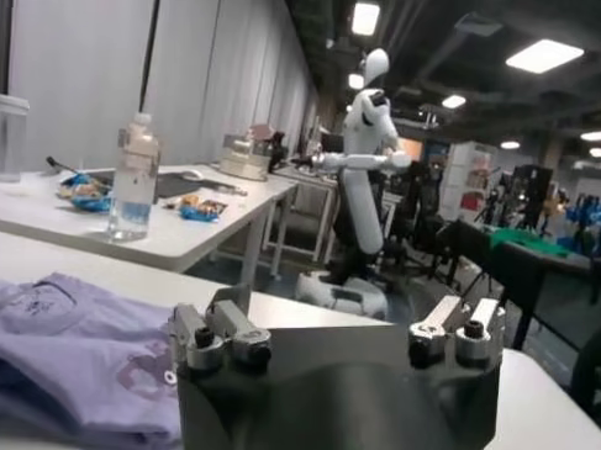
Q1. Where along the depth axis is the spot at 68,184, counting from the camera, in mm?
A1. 1072 mm

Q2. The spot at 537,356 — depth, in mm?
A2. 2581 mm

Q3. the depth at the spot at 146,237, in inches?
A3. 31.9 in

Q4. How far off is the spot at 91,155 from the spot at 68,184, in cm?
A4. 179.9 cm

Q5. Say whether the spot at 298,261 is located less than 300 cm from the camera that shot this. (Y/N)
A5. N

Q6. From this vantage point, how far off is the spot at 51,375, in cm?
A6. 31.0 cm

